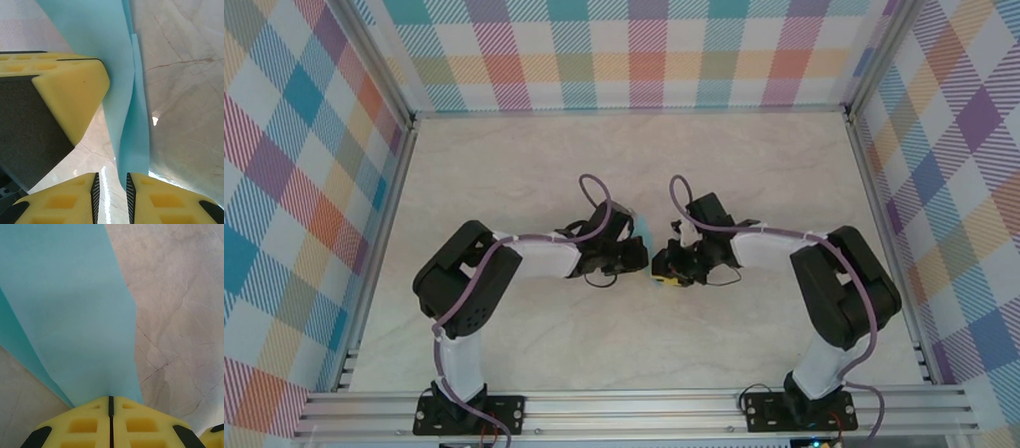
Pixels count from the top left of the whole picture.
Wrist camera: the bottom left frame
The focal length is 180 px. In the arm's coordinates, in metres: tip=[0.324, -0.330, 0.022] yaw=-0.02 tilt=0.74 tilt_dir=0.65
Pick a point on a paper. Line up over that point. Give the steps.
Paper: pixel (70, 308)
Where the gripper would land: (106, 403)
Offset right in the picture ≈ -0.020 m
Offset up in the picture ≈ 0.049 m
Picture right, in the arm's axes = (cos(yaw), sin(yaw)) = (cos(-0.02), sin(-0.02)) = (1.000, -0.020)
Picture up, in the arm's axes = (-sin(yaw), cos(yaw)) = (0.020, 1.000)
Move = offset right · picture right + offset up · picture up = -0.020 · (1.000, -0.020) + 0.049 · (0.020, 1.000) = (-0.019, 0.049) m
Goal = tip + move = (0.324, -0.330) + (-0.019, 0.049) = (0.305, -0.281) m
Length of the move = √((-0.019)² + 0.049²) = 0.053 m
Lined up to begin with (within 0.02 m)? 0.053 ≥ 0.02, so no
